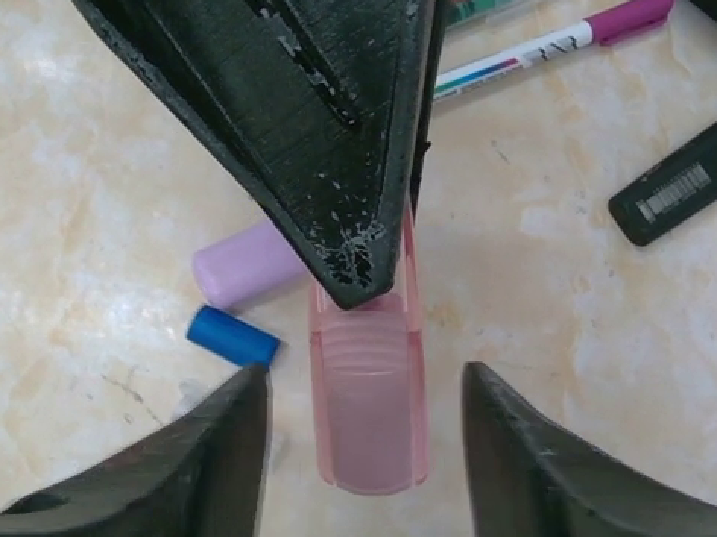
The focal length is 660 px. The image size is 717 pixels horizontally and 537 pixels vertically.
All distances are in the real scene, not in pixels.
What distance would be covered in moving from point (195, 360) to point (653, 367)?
0.180 meters

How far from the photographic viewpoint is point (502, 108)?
0.275 metres

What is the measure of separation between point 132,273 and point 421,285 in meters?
0.110

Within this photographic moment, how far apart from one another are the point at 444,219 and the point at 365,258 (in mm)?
145

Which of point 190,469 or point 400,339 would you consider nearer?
point 190,469

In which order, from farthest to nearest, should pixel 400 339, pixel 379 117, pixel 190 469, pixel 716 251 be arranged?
1. pixel 716 251
2. pixel 400 339
3. pixel 379 117
4. pixel 190 469

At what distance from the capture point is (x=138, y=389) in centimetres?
24.3

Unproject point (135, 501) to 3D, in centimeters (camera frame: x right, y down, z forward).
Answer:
(-2.5, 2.7, 7.5)

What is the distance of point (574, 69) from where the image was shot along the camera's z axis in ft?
0.923

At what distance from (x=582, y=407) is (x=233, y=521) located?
0.599 ft

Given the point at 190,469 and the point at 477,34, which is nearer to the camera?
the point at 190,469

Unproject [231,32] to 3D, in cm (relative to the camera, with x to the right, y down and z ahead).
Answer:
(-2.1, -3.9, 11.0)

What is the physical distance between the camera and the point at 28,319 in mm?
245

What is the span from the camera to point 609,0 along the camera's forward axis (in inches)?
11.39

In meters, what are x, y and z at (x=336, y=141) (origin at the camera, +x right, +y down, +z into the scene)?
(-0.004, -0.022, 0.115)

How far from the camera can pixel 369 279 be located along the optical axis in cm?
12.6

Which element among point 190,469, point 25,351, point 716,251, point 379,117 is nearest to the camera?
point 190,469

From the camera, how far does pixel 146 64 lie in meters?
0.111

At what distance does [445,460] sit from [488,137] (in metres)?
0.132

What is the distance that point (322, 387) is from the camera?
0.143m

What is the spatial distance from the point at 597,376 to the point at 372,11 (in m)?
0.195

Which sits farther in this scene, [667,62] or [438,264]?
[667,62]

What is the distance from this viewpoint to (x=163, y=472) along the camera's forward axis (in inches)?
3.38
